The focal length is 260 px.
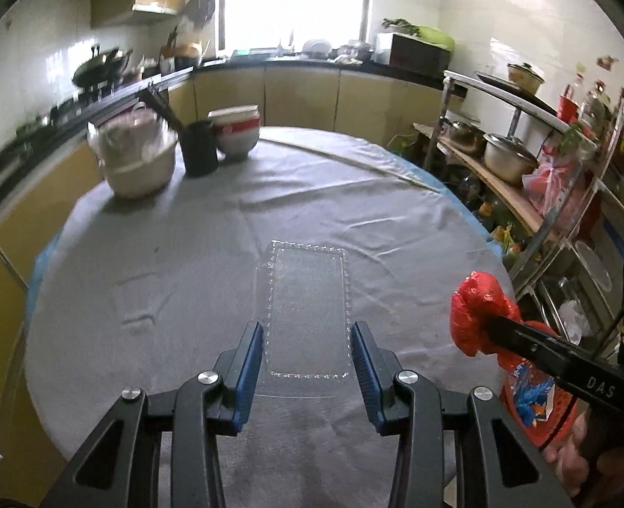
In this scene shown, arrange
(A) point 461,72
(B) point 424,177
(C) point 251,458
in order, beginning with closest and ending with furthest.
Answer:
(C) point 251,458 → (B) point 424,177 → (A) point 461,72

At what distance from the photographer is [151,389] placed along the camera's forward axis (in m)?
0.204

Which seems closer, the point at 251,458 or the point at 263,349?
the point at 263,349

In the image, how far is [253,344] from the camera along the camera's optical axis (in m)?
0.100

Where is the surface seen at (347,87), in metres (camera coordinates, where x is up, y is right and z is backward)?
(0.980, 0.213, -1.308)

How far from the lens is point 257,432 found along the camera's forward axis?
194 millimetres

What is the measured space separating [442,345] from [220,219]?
0.366 metres

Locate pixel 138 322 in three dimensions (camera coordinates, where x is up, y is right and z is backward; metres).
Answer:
(-0.081, -0.209, -0.256)

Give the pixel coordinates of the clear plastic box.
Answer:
[307, 310]

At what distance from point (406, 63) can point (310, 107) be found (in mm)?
750

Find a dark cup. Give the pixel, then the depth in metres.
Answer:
(198, 148), 0.461 metres

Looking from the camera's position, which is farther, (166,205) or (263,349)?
(166,205)

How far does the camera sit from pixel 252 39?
1.485 metres

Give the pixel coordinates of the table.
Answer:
(177,267)

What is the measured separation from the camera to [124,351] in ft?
0.743

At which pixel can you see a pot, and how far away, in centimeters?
(136, 163), 37.2 centimeters

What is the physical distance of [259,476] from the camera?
0.163 metres

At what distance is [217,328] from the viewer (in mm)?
266

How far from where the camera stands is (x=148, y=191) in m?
0.429

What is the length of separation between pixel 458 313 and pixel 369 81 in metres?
1.570

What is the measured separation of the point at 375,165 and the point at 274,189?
260mm
